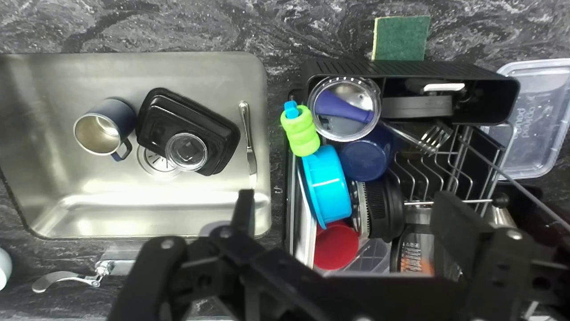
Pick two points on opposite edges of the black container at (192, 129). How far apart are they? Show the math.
Actual size: about 21.5 cm
Edges: (140, 111), (233, 153)
Size in the image = sqrt((233 - 140)^2 + (153 - 111)^2) = 102 px
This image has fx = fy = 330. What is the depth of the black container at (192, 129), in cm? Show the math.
Distance = focal length * actual size / size in the image = 330 * 21.5 / 102 = 69.6 cm
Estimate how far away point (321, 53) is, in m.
0.535
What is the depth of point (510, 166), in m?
0.639
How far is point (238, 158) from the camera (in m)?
0.784
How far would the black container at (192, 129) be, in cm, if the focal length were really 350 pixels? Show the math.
Distance = focal length * actual size / size in the image = 350 * 21.5 / 102 = 73.8 cm
